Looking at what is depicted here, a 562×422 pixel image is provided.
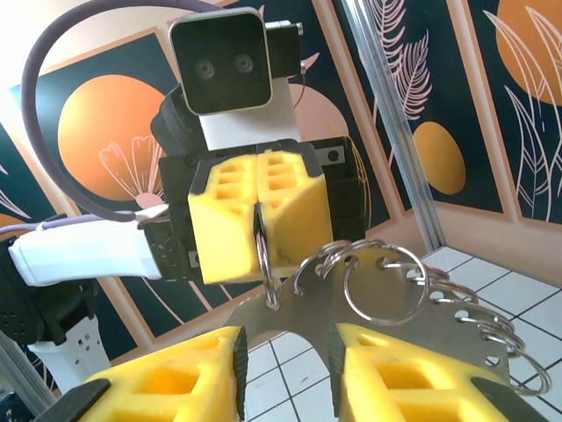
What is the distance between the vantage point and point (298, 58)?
0.168 m

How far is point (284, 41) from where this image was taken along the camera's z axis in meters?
0.163

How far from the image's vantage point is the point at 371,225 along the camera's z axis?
90.0 centimetres

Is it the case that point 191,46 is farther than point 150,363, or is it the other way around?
point 191,46

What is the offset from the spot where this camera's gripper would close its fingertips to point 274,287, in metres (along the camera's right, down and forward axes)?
(-0.004, -0.012, 0.014)

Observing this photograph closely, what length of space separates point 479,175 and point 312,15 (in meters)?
0.505

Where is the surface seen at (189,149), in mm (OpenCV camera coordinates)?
(-66, -46, 249)

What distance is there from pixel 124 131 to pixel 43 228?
1.375ft

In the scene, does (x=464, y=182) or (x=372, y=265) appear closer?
(x=372, y=265)

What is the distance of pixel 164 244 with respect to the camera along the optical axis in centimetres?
28.4

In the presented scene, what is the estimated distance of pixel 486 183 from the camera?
26.98 inches

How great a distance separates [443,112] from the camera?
0.711 meters

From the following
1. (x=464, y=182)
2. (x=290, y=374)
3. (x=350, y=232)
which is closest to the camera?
(x=350, y=232)

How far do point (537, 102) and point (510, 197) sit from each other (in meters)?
0.193

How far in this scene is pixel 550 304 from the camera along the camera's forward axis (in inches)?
22.54

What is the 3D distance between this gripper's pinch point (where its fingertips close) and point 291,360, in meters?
0.680

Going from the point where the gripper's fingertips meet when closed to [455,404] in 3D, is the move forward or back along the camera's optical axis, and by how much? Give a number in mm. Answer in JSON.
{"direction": "back", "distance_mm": 37}

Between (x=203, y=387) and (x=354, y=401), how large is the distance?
0.029 meters

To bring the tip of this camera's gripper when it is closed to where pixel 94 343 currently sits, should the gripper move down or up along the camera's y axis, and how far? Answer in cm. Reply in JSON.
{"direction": "down", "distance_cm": 13.2}

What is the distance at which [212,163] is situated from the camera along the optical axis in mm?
151

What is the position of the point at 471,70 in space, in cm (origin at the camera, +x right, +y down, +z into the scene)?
(33.2, -25.1, 60.0)

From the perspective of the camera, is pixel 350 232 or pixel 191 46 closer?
pixel 191 46

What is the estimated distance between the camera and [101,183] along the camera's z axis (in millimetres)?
738

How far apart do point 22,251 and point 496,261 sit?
0.846 metres

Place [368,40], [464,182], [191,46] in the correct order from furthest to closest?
[368,40] > [464,182] > [191,46]

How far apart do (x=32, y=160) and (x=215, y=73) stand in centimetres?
72.3

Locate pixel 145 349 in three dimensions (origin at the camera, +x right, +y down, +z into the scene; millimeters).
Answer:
(-321, 319, 817)
